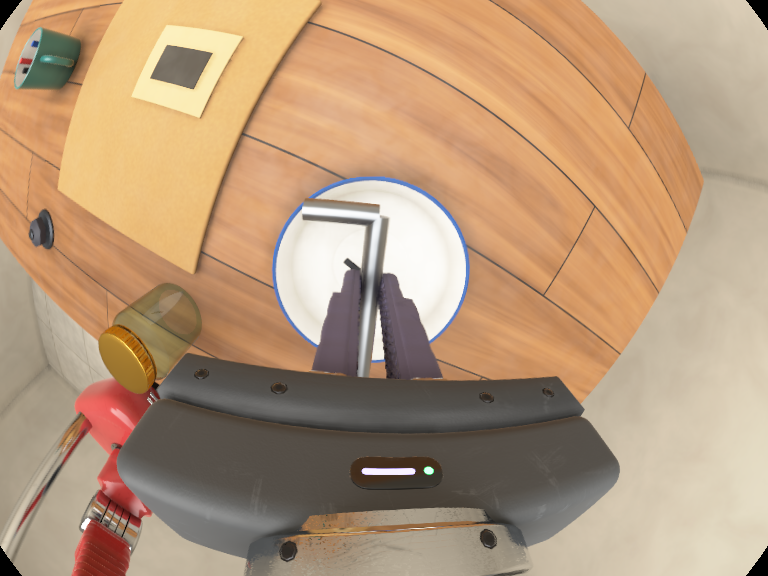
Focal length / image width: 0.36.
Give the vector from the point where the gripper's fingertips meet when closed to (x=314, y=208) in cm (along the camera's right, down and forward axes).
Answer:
(-3.4, -5.0, -3.8)

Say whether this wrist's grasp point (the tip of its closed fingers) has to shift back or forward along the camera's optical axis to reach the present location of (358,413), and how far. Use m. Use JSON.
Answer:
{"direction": "back", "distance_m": 0.144}

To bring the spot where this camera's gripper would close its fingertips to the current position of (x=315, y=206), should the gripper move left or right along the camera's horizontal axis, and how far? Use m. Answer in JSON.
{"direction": "left", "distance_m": 0.033}

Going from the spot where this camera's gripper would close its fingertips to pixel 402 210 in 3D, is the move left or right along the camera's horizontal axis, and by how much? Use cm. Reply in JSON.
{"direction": "right", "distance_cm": 2.8}

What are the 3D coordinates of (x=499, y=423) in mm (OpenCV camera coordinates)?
(31, 36, 64)

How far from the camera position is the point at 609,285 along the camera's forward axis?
0.32 metres

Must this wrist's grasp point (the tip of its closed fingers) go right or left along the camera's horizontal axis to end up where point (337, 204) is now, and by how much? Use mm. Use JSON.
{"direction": "left", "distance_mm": 19}

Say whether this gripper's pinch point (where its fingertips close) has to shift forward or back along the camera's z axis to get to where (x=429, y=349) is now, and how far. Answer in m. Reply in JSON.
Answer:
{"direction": "back", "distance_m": 0.093}

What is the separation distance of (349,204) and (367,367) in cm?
12.8

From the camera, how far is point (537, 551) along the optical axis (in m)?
1.00

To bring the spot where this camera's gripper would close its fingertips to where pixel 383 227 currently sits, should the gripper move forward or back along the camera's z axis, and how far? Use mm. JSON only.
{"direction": "back", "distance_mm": 29}

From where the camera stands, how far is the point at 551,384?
0.08 meters

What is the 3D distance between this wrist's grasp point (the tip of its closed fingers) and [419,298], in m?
0.10

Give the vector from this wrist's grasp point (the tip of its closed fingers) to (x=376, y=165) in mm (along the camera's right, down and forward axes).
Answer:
(3, -118, 45)

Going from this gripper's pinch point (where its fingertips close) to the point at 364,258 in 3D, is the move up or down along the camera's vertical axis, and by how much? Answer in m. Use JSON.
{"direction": "up", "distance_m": 0.019}

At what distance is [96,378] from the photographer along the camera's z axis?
51.16 inches

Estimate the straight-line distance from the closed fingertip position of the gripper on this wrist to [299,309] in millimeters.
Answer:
97

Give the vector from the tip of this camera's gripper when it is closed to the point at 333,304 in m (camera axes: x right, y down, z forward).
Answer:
(-0.015, 0.010, -0.065)

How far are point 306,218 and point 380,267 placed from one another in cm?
6.0
